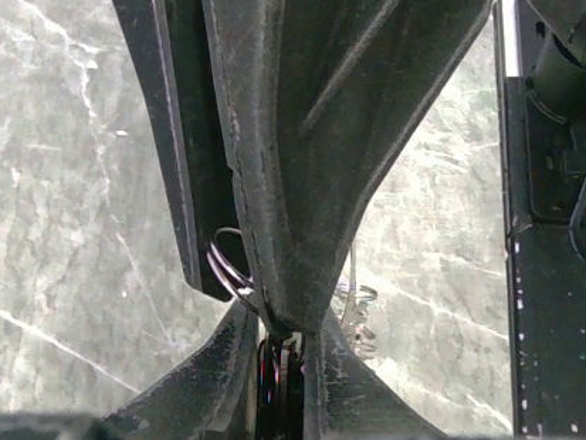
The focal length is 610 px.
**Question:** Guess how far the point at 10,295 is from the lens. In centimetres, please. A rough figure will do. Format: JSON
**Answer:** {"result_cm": 42}

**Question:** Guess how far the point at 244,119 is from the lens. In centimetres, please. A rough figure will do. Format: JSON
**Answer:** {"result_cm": 10}

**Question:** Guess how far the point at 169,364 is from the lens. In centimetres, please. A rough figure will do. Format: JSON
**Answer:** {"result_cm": 39}

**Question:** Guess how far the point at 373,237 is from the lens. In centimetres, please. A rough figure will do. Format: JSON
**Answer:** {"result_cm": 41}

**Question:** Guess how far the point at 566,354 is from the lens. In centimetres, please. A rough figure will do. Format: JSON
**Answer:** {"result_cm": 36}

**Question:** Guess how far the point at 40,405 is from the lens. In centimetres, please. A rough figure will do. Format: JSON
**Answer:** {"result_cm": 39}

